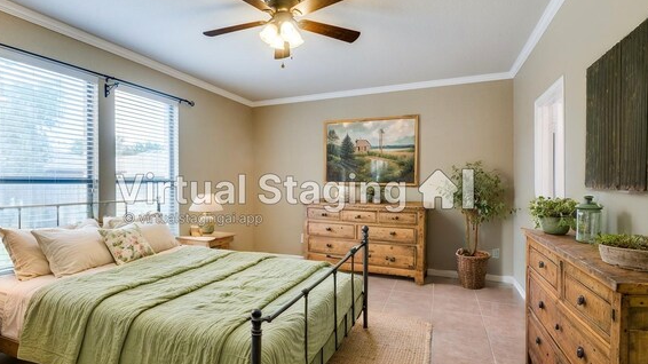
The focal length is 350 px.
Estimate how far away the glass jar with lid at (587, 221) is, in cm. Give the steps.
Endpoints: (589, 195), (588, 243)
Actual size ≈ 25.5 cm
Size in the image = √((589 − 588)² + (243 − 195)²) = 48 px
Depth = focal length × actual size ÷ size in the image = 350 × 25.5 ÷ 48 = 185.9 cm
